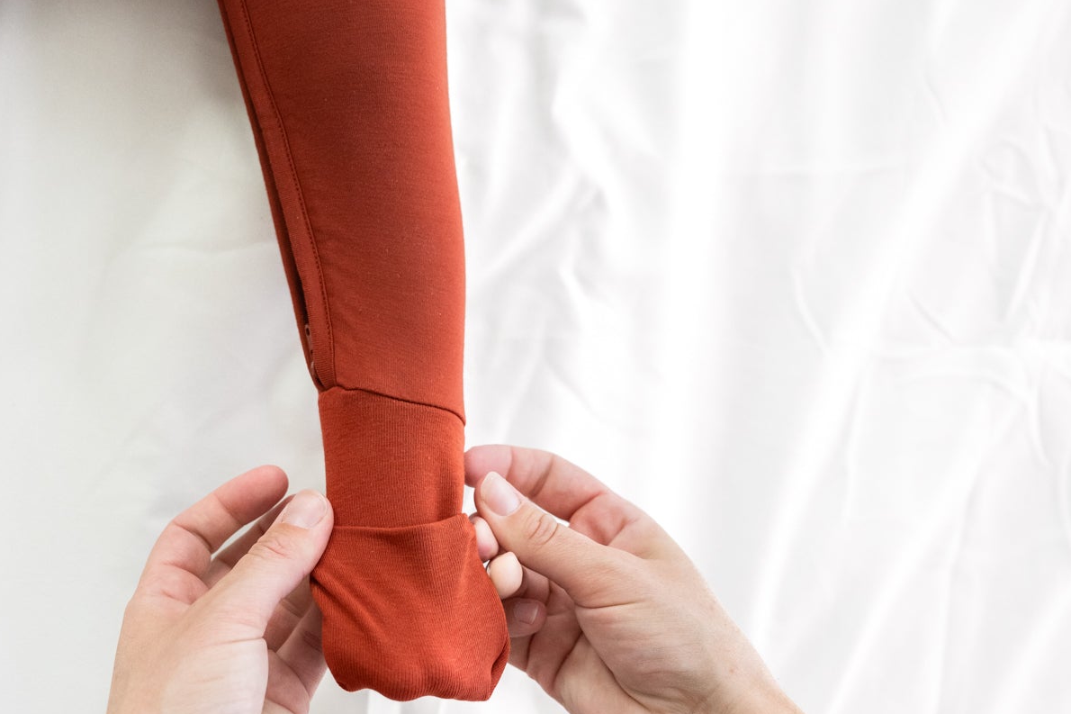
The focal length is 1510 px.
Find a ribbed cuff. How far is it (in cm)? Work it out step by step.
Pixel: (404, 555)
Endpoints: (373, 393), (430, 696)
Apparent size = sqrt((430 - 373)**2 + (696 - 393)**2) = 308 px
Real size ~ 10.4 cm
Distance from the camera = focal length * real size / apparent size = 1510 * 10.4 / 308 = 51.0 cm
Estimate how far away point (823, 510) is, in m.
0.637
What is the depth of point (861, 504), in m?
0.638
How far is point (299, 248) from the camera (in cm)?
54.2
